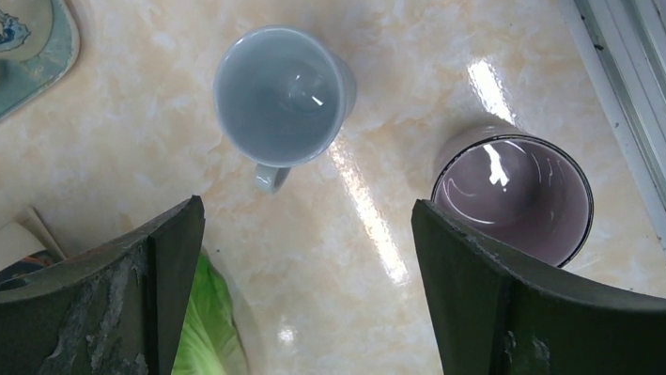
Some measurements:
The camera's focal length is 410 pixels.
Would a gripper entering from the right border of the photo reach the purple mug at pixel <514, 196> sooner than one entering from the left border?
yes
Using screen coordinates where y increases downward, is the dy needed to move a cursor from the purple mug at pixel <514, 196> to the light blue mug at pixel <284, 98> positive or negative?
negative
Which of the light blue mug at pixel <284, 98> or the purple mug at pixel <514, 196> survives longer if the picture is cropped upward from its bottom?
the light blue mug
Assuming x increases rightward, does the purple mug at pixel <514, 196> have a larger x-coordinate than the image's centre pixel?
yes
